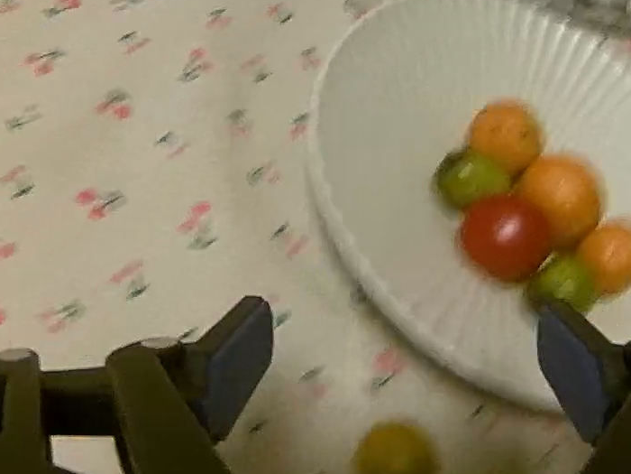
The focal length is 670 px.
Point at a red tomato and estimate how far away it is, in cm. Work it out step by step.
Pixel: (504, 237)
Opposite edges: (473, 206), (536, 266)
Span in pixels = sqrt((536 - 473)^2 + (266 - 206)^2) = 87 px
True span: about 3.5 cm
Distance from the camera = focal length * true span / span in pixels = 670 * 3.5 / 87 = 27.0 cm
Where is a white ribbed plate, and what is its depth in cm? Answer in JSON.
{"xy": [415, 86], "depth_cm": 30.6}
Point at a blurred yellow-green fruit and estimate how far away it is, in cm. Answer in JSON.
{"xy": [395, 457], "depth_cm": 20.8}
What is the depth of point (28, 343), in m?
0.201
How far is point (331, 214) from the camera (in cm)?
23.3
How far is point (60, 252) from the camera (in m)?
0.224
